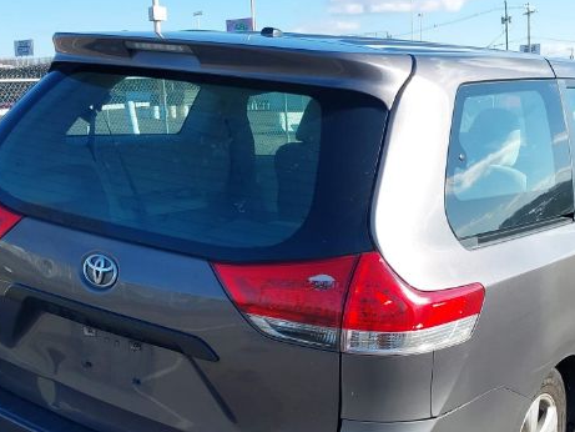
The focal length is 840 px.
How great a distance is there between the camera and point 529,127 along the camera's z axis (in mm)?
3104

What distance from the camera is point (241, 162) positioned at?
2.58 meters

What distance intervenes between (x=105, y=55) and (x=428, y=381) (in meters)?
1.58

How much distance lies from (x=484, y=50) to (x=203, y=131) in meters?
1.26

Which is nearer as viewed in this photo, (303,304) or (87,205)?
(303,304)

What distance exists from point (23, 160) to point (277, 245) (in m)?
1.18

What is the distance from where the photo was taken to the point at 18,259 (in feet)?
9.22

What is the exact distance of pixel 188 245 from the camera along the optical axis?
2.44 meters

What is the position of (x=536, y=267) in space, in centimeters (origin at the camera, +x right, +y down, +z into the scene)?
(83, 17, 275)

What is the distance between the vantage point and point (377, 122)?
2.38 metres

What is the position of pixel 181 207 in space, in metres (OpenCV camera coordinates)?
(-0.31, -0.02, 2.56)

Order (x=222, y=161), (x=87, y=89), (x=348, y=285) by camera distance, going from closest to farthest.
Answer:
(x=348, y=285) → (x=222, y=161) → (x=87, y=89)

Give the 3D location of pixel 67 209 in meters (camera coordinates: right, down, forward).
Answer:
(-0.69, -0.02, 2.75)

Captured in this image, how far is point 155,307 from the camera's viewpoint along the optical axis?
245cm

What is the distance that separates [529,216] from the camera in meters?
2.89

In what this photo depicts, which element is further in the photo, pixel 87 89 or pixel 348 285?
pixel 87 89

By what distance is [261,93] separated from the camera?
263cm

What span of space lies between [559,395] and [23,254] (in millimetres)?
1987

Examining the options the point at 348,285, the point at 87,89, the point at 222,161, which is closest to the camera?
the point at 348,285

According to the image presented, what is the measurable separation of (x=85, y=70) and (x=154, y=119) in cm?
30

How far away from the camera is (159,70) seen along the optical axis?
281 centimetres

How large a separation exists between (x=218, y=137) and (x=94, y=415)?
3.19ft
